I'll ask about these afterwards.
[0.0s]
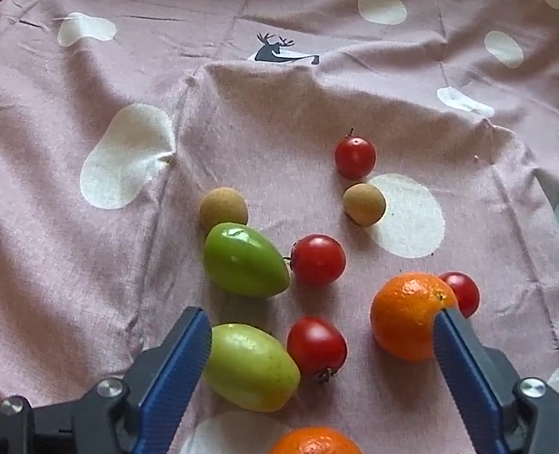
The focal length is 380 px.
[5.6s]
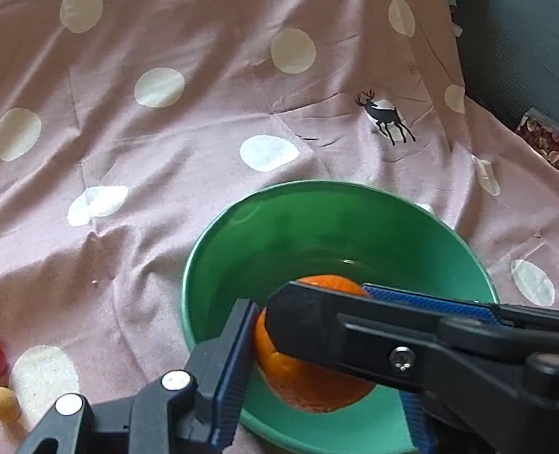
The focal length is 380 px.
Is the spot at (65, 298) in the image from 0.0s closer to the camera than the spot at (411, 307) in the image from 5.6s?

No.

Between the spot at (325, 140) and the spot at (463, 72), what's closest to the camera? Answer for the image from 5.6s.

The spot at (325, 140).

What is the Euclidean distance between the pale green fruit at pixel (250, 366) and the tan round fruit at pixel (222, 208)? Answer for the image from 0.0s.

8.7cm.

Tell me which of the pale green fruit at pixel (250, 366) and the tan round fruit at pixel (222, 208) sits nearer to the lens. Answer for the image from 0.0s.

The pale green fruit.

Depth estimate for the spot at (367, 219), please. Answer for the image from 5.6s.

30.0cm.

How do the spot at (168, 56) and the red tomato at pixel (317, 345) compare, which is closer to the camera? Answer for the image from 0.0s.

The red tomato at pixel (317, 345).

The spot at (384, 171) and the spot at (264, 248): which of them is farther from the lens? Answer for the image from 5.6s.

The spot at (384, 171).

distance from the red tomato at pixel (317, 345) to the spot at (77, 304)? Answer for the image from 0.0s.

10.8cm.

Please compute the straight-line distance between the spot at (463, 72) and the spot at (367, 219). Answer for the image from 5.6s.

49.8cm.

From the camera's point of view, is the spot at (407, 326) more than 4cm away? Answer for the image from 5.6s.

Yes.

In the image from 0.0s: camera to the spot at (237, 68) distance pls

25.2cm.

